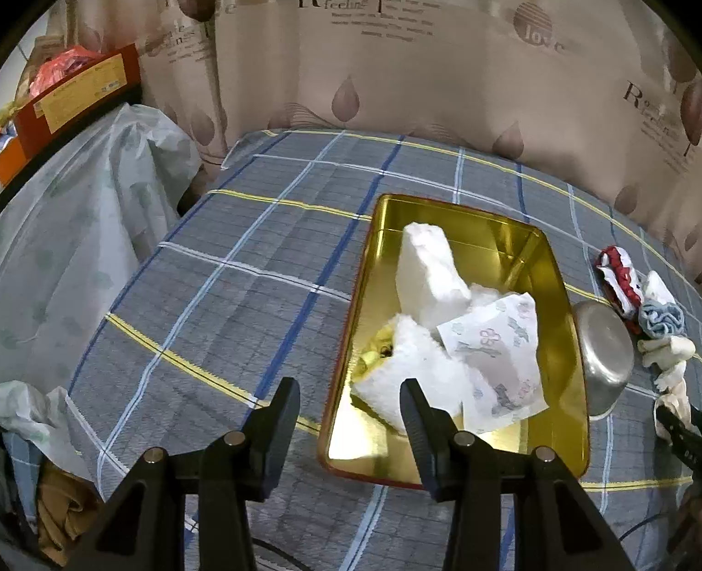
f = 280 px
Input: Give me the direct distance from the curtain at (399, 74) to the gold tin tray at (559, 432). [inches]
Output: 19.5 in.
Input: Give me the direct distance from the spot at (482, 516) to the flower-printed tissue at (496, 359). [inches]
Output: 5.4 in.
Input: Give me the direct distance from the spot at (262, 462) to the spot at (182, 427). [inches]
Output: 5.9 in.
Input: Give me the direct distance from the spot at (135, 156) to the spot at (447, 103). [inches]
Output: 27.0 in.
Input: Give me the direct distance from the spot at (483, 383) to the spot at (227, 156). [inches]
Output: 20.5 in.
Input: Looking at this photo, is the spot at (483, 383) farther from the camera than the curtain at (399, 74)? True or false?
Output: False.
